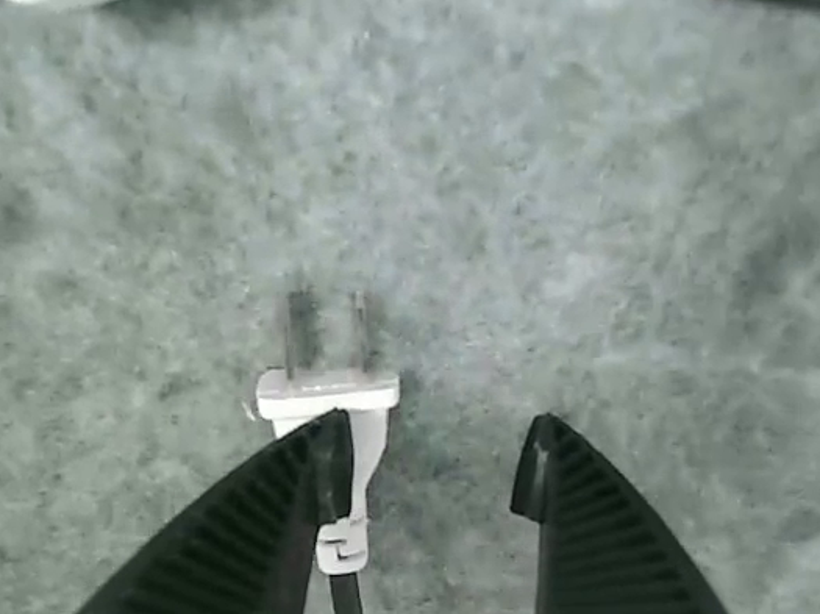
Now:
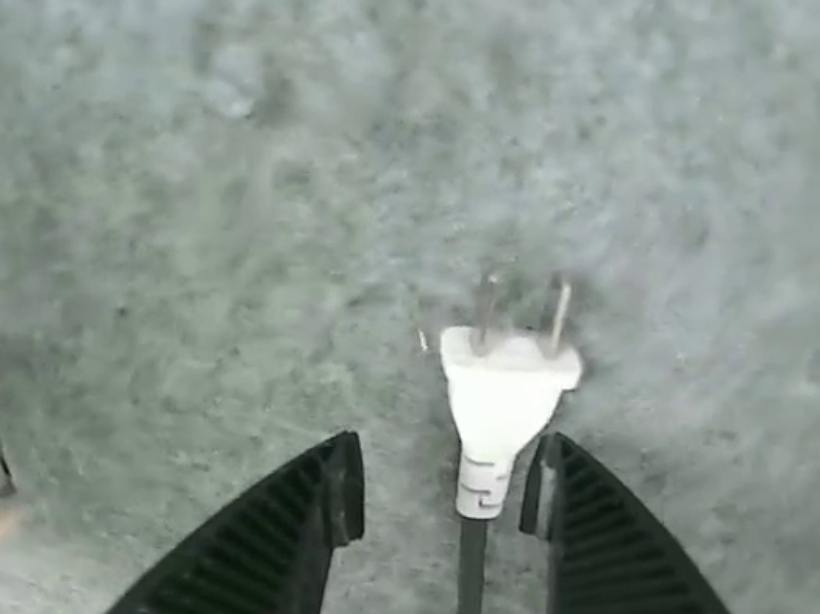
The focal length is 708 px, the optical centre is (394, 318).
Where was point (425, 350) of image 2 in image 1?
[255, 420]
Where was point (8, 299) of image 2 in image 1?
out of view
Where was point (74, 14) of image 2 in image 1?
out of view
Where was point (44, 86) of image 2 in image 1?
out of view
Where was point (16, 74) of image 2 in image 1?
out of view
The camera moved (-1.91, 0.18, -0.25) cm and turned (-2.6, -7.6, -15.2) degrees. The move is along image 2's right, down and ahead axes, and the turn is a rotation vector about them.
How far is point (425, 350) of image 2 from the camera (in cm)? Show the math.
Same point in image 1: (255, 420)
Lens distortion: small
With the camera's turn undone = (255, 420) rotated by (2.6, 7.6, 15.2) degrees = (333, 359)
Disparity in x = 333 - 425 = -92 px
Pixels from centre = 333 - 394 = -61 px
Depth = (focal length * move right - pixels from centre * move ahead) / disparity = (708 * (-1.91) - (-61) * (-0.25)) / (-92) = (-1352.28 - 15.25) / (-92) = -1367.53 / (-92) = 14.9 cm
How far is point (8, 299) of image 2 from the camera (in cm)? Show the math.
Same point in image 1: out of view, so can't triangulate
Depth ≈ 15.8 cm
